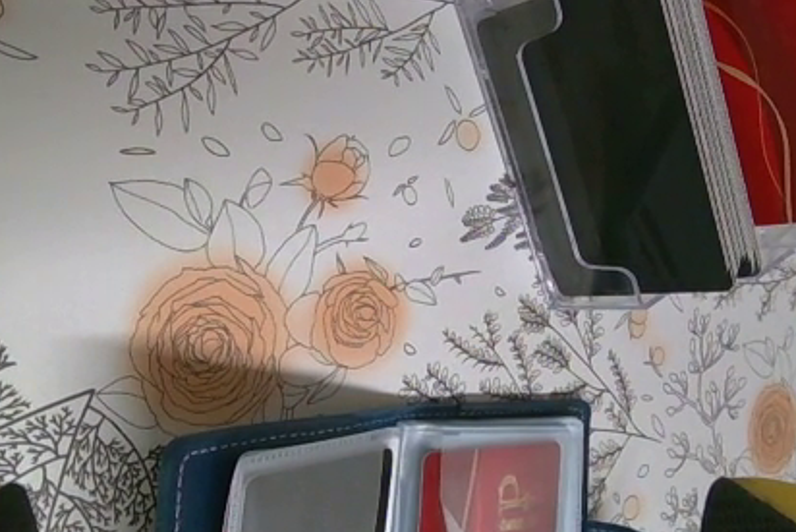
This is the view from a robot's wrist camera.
Looking at the picture, is the card holder at [198, 463] to the right or to the left of the fingertips? Left.
Locate the red card at [767, 6] first; is the card holder at [198, 463] on its left or right side in the image? Left.
To reach the card holder at [198, 463] in this image, which way should the red card at [767, 6] go vertically? Down.
